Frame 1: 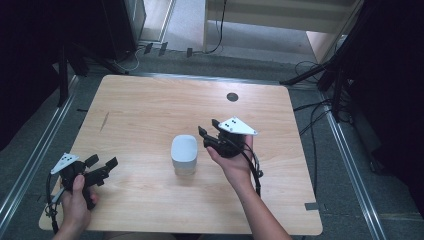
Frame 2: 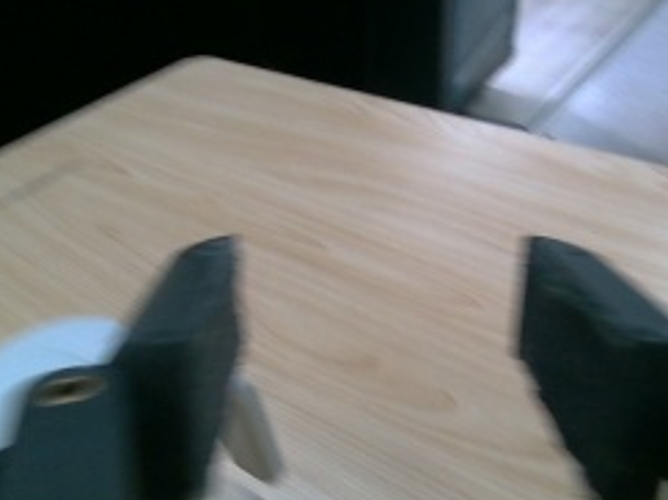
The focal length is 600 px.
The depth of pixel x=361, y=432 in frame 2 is 26.3 centimeters.
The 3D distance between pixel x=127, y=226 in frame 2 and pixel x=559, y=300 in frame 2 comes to 36.9 centimeters.
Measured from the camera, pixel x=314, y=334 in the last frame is 31.2 centimeters away.
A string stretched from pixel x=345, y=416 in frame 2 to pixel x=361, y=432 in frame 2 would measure 1.2 centimeters.
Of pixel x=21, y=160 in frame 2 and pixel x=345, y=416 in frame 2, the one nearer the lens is pixel x=345, y=416 in frame 2.
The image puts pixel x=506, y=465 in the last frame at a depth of 24.4 centimeters.
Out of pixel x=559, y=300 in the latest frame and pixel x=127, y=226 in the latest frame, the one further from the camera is pixel x=127, y=226 in the latest frame.
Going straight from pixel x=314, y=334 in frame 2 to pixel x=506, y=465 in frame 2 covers 11.5 centimeters.
